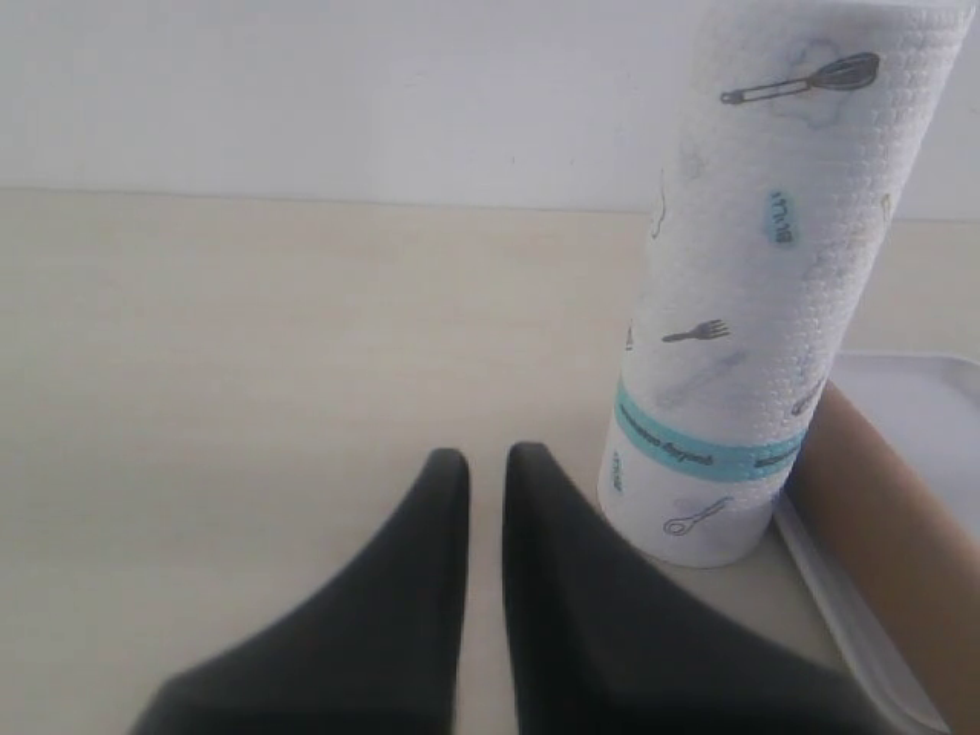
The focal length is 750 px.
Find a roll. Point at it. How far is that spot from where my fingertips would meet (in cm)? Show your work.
Where the fingertips would meet: at (497, 534), depth: about 12.0 cm
Roll: at (764, 277), depth: about 25.9 cm
Forward = object depth - fingertip depth = 25.9 - 12.0 = 13.9 cm
Right of the fingertips: about 9.3 cm
Down from the fingertips: about -5.1 cm
Straight-line distance = sqrt(forward^2 + right^2 + down^2) = sqrt(13.9^2 + 9.3^2 + (-5.1)^2) = 17.5 cm
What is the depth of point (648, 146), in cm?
65.7
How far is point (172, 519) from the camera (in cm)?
34.7
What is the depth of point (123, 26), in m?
0.58
